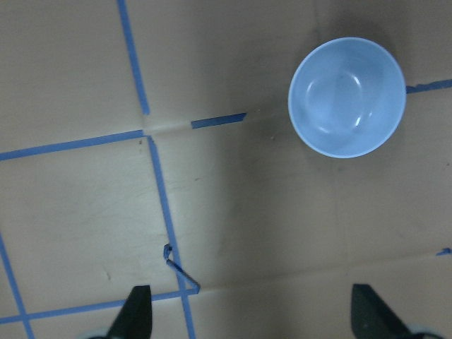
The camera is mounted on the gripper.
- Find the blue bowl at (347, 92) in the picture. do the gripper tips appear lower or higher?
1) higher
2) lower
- 2
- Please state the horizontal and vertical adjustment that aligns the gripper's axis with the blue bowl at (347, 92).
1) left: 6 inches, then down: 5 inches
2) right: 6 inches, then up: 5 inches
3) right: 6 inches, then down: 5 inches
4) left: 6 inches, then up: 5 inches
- 2
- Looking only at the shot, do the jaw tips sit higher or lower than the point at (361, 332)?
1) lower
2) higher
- 2
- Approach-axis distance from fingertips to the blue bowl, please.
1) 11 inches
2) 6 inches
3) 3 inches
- 1
